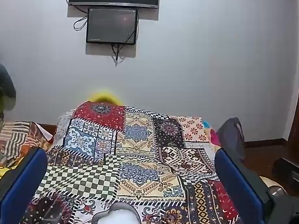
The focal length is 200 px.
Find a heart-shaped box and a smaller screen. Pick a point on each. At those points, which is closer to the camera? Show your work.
Heart-shaped box: at (117, 222), depth ≈ 34.6 cm
Smaller screen: at (112, 25), depth ≈ 152.0 cm
Depths: 34.6 < 152.0
Answer: heart-shaped box
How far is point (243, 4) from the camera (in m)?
1.556
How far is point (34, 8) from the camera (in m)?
1.527
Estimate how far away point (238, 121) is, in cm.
166.9
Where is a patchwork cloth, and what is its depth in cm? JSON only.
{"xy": [149, 175], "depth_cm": 51.7}
